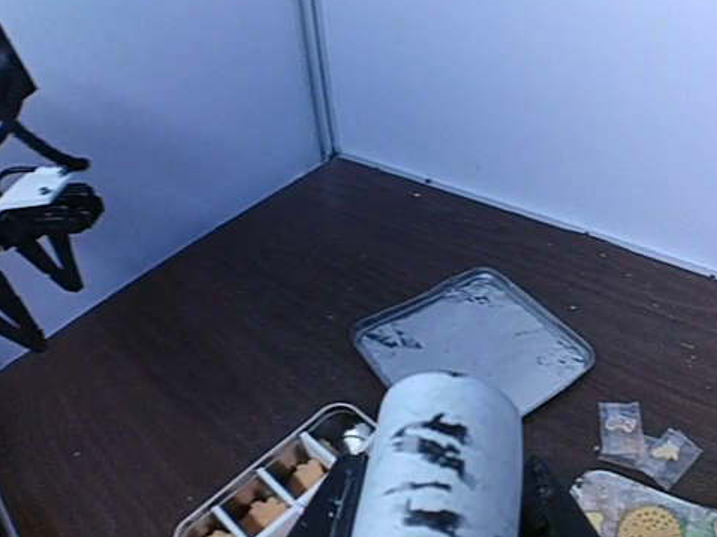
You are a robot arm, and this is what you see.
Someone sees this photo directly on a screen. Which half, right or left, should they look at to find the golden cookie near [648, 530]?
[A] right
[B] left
[A] right
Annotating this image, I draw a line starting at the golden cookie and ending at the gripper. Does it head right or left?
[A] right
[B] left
[B] left
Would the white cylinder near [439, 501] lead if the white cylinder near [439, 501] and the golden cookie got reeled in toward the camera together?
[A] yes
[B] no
[A] yes
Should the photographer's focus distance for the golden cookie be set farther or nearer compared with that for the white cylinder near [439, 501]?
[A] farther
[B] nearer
[A] farther
